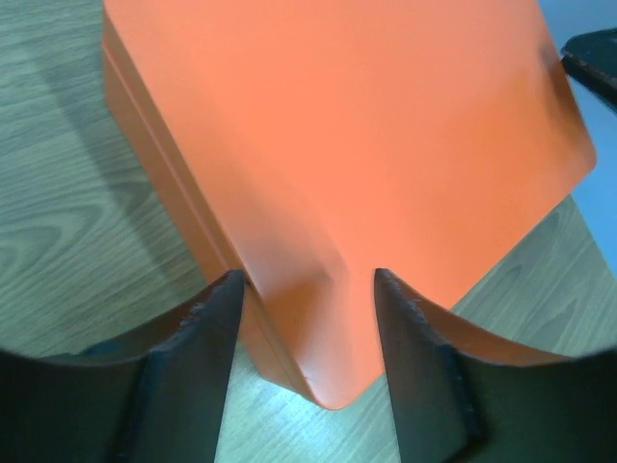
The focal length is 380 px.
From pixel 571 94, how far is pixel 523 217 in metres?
0.132

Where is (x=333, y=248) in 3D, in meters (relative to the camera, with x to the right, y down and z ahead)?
(0.010, 0.006, 0.170)

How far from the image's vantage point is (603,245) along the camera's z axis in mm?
411

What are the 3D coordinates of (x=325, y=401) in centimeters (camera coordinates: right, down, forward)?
(0.6, 7.0, 15.8)

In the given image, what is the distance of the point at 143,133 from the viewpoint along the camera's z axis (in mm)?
170

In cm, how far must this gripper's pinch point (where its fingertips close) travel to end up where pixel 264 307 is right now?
2.1

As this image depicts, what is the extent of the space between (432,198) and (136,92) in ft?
0.498

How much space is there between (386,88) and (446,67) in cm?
5.5

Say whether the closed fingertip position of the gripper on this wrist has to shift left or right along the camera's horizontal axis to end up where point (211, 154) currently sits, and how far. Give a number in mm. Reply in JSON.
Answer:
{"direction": "left", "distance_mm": 38}

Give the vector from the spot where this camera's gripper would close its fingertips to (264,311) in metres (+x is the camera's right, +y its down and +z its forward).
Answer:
(-0.017, 0.013, 0.004)

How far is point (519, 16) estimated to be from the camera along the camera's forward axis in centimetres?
27.2

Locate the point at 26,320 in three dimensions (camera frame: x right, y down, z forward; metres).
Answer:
(-0.131, 0.039, 0.171)

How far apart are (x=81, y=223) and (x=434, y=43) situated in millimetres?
221

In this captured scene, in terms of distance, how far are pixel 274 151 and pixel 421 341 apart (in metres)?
0.107

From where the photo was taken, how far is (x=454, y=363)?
0.214 ft

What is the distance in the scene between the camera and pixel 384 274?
13.6cm

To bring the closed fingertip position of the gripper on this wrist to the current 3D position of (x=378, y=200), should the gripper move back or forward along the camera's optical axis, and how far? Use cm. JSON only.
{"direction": "forward", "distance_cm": 3.8}

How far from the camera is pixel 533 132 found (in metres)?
0.262

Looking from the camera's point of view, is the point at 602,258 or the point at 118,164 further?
the point at 602,258

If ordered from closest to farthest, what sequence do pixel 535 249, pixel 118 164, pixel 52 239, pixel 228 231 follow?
1. pixel 228 231
2. pixel 52 239
3. pixel 118 164
4. pixel 535 249

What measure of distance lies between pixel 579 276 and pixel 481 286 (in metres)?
0.152

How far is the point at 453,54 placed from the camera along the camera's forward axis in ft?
0.756

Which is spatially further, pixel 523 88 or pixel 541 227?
pixel 541 227

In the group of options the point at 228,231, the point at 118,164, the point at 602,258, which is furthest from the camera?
the point at 602,258

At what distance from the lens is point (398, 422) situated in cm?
11.0

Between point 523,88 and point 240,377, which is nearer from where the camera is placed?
point 240,377

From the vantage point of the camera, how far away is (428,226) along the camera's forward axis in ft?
0.659
